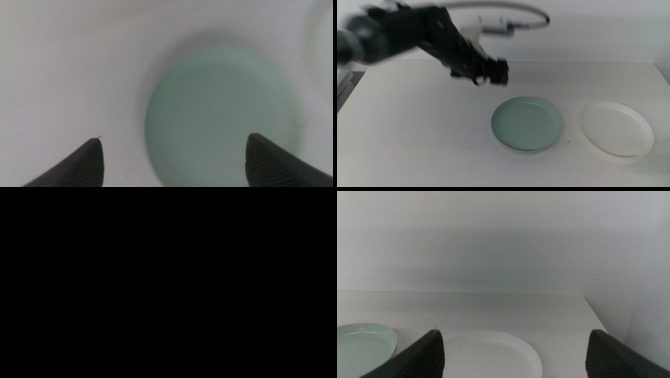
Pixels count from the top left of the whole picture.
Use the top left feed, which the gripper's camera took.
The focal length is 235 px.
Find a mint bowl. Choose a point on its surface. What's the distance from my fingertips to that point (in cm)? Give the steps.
Where the fingertips would meet: pixel (176, 151), depth ≈ 11.9 cm
Mint bowl: pixel (220, 115), depth ≈ 28.7 cm
Ahead = object depth - fingertip depth = 28.7 - 11.9 = 16.8 cm
Right of the fingertips ≈ 5.9 cm
Down from the fingertips ≈ -0.4 cm
Total distance = √(ahead² + right² + down²) = √(16.8² + 5.9² + (-0.4)²) = 17.8 cm
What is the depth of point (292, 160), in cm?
8.8
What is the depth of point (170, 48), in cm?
29.3
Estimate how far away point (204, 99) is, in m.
0.29
